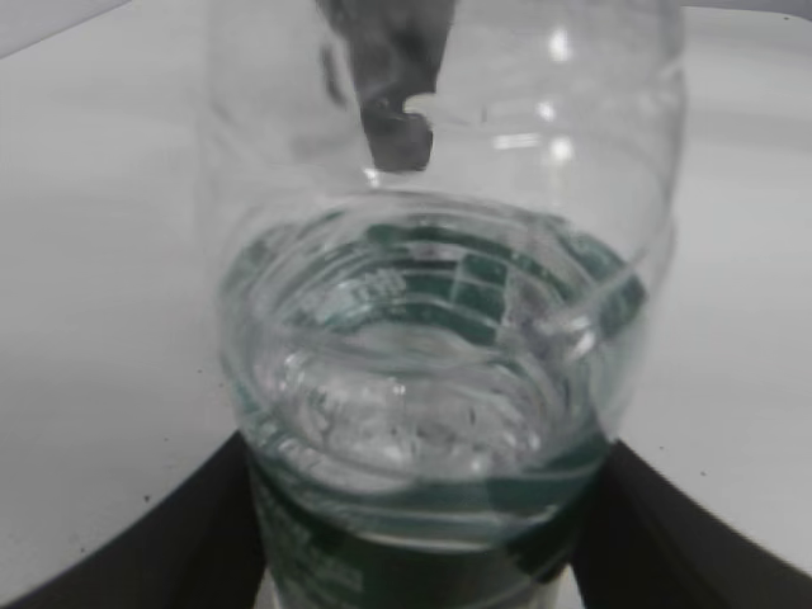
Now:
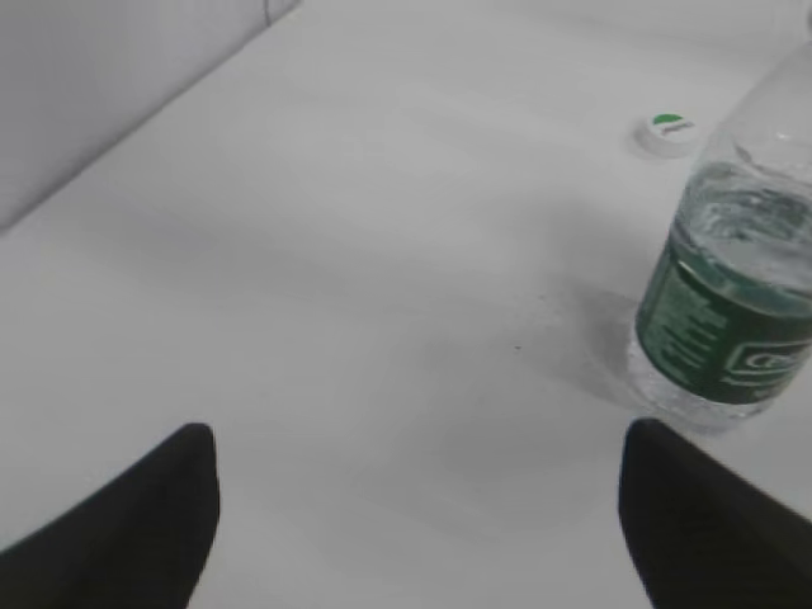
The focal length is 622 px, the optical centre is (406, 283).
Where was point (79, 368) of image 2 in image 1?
out of view
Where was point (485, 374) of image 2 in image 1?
out of view
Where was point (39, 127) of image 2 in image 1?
out of view
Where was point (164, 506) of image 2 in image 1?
on the gripper
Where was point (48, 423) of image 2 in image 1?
out of view
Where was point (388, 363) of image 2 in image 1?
out of view
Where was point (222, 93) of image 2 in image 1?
out of view
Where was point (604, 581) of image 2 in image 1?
out of view
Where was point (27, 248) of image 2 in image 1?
out of view
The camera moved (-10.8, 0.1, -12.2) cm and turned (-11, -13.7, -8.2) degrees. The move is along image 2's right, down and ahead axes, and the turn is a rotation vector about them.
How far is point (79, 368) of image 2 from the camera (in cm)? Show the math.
In image 1: out of view, so can't triangulate
Depth ≈ 29.5 cm
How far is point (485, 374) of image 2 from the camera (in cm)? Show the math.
In image 1: out of view, so can't triangulate
Depth ≈ 28.7 cm
